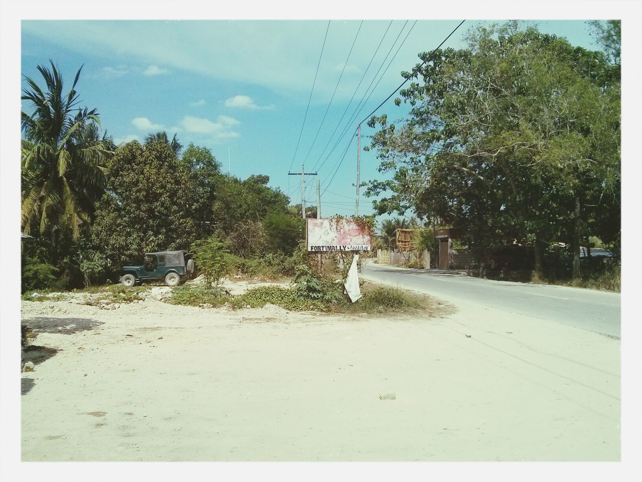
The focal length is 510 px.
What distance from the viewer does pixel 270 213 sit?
110 ft

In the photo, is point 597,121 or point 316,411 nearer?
point 316,411

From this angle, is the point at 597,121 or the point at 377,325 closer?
the point at 377,325

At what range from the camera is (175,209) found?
79.8 ft

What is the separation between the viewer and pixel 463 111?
970 inches

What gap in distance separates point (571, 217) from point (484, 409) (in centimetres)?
2267

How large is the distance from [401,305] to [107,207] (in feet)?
54.9

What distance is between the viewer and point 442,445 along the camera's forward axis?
438cm

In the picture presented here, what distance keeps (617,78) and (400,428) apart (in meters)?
22.5

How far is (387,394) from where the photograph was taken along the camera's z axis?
5.61 m

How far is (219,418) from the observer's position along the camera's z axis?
5.04 metres

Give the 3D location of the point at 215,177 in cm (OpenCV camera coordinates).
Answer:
(-619, -369, 3020)

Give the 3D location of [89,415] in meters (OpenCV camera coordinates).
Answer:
(-2.29, 1.73, 5.09)

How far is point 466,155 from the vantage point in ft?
82.0

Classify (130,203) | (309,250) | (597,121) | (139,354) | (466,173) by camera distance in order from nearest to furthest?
(139,354), (309,250), (597,121), (130,203), (466,173)

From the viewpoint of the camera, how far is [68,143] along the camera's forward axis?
2361 cm

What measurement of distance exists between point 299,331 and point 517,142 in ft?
49.7

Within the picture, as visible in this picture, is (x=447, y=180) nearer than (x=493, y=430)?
No

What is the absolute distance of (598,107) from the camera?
19.3 metres

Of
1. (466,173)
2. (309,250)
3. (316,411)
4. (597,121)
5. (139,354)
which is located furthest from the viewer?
(466,173)

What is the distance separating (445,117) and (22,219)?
63.9ft

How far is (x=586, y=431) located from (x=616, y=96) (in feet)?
60.2

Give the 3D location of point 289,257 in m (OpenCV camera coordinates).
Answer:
(-1.57, 0.80, 25.41)
